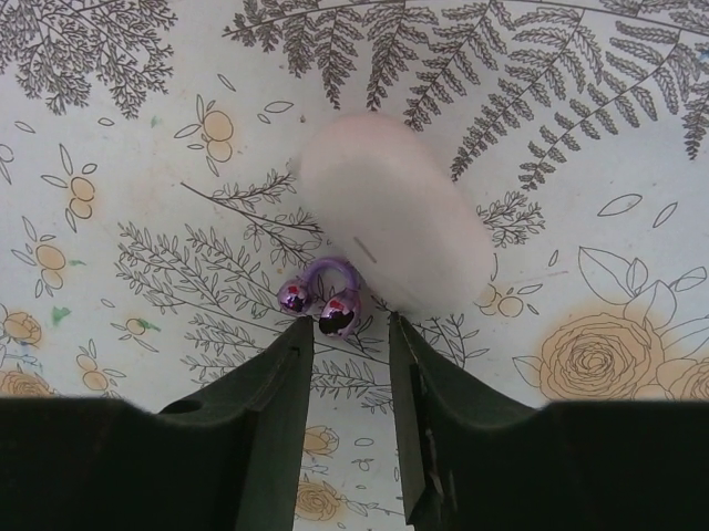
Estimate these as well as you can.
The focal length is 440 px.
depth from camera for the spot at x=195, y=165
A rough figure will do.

6 in

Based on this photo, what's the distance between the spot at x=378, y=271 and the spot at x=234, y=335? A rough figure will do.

3 in

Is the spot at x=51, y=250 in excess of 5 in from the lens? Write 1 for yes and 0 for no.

1

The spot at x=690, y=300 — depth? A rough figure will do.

5 in

